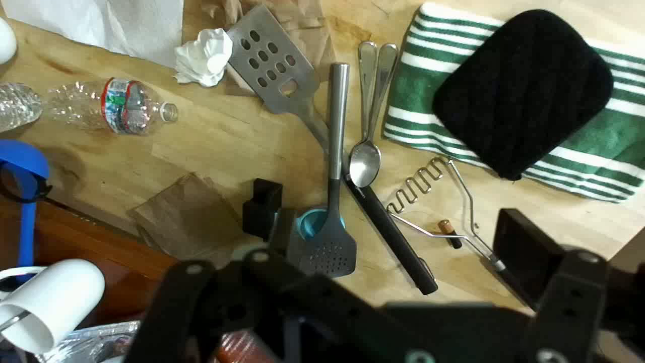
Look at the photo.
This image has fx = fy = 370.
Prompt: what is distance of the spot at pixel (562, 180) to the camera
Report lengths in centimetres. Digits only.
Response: 47

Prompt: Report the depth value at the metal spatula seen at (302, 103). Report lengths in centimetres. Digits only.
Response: 51

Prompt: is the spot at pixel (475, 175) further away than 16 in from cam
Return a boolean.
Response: true

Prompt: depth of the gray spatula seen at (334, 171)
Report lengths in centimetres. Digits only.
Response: 52

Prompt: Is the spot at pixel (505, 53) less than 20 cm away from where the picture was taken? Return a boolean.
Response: false

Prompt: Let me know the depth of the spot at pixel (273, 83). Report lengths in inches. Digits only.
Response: 20

